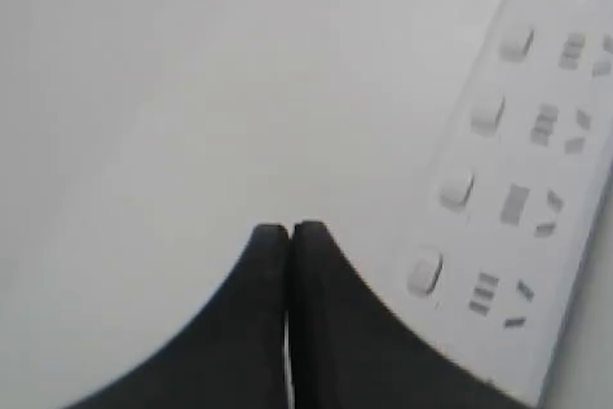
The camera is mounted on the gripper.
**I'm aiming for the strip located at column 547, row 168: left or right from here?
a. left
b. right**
b. right

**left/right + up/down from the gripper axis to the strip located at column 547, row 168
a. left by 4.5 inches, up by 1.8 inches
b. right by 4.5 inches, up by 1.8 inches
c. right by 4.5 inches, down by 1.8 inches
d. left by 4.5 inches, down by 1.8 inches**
c. right by 4.5 inches, down by 1.8 inches

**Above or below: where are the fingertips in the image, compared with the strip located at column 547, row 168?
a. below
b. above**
a. below

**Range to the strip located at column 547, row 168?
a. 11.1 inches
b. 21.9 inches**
a. 11.1 inches

